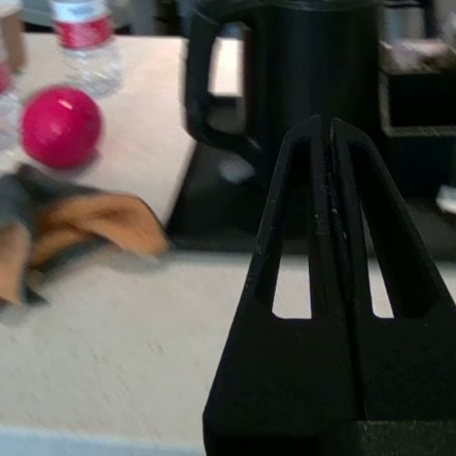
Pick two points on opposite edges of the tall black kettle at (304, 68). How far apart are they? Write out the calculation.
Physical span ≈ 16.1 cm
Opposite edges: (186, 64), (376, 72)
Apparent span = √((376 − 186)² + (72 − 64)²) = 190 px
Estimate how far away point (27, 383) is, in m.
0.385
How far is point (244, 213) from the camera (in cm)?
50.8
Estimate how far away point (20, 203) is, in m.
0.440
